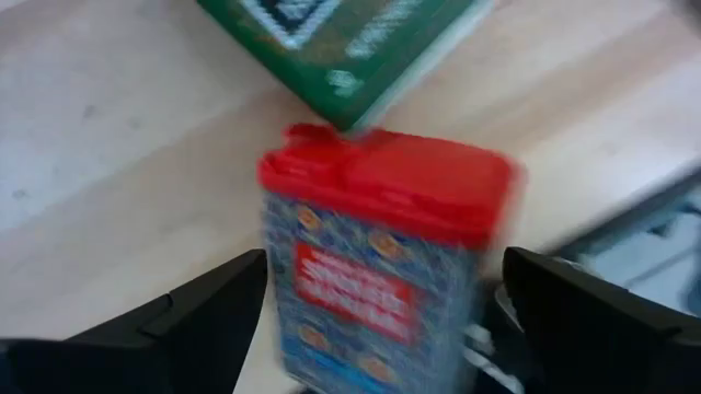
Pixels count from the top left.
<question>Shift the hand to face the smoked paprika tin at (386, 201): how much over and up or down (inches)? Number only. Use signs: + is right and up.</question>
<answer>-0.1, 1.0</answer>
